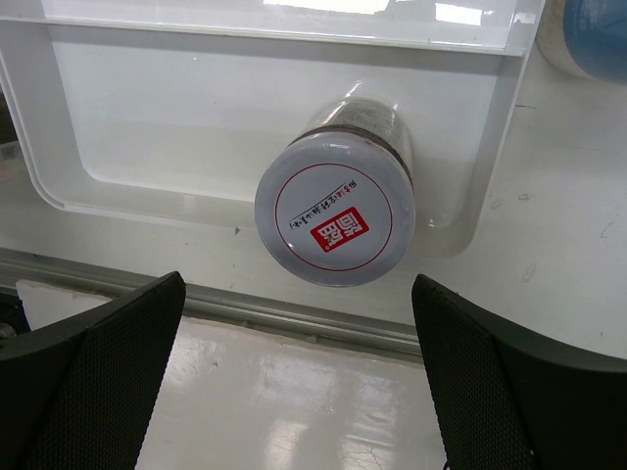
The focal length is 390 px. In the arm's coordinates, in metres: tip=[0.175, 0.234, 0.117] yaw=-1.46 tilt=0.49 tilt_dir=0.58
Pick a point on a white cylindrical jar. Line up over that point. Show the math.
White cylindrical jar: at (336, 210)
Where the gripper would land: (303, 272)
Offset right in the picture ~ 0.013 m
Offset up in the picture ~ 0.029 m
Picture right, in the arm's axes = (cos(yaw), sin(yaw)) = (cos(-1.46), sin(-1.46)) = (0.111, -0.994)
Picture up, in the arm's axes = (-sin(yaw), cos(yaw)) = (0.994, 0.111)
Move = offset right * picture right + offset up * picture up = 0.013 * (0.111, -0.994) + 0.029 * (0.994, 0.111) = (0.030, -0.010) m
New position = tip + move = (0.175, 0.234) + (0.030, -0.010) = (0.205, 0.224) m
Distance to move = sqrt(0.030**2 + (-0.010)**2) = 0.032 m
Lined up to begin with (within 0.02 m)? 0.032 >= 0.02, so no
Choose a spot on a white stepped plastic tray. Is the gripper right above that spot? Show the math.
White stepped plastic tray: at (155, 108)
Where the gripper would land: (303, 272)
Offset right in the picture ~ -0.120 m
Offset up in the picture ~ 0.050 m
Picture right, in the arm's axes = (cos(yaw), sin(yaw)) = (cos(-1.46), sin(-1.46)) = (0.111, -0.994)
Picture up, in the arm's axes = (-sin(yaw), cos(yaw)) = (0.994, 0.111)
Move = offset right * picture right + offset up * picture up = -0.120 * (0.111, -0.994) + 0.050 * (0.994, 0.111) = (0.036, 0.125) m
New position = tip + move = (0.175, 0.234) + (0.036, 0.125) = (0.211, 0.359) m
Distance to move = sqrt(0.036**2 + 0.125**2) = 0.130 m
Lined up (within 0.02 m)? 0.130 >= 0.02, so no
